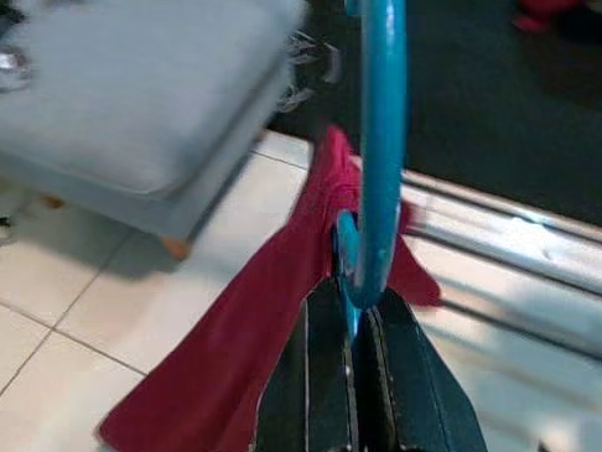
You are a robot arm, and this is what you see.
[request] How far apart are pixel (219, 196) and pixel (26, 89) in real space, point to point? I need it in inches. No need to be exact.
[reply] 18 inches
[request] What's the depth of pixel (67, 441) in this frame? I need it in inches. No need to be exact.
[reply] 34 inches
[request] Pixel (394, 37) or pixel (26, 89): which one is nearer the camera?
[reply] pixel (394, 37)
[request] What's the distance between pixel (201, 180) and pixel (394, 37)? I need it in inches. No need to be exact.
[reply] 33 inches
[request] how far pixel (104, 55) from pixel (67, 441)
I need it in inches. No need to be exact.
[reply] 27 inches
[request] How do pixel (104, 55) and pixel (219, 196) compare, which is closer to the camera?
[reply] pixel (104, 55)
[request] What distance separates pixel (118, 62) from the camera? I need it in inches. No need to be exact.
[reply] 34 inches
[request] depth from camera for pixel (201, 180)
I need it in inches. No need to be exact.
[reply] 35 inches
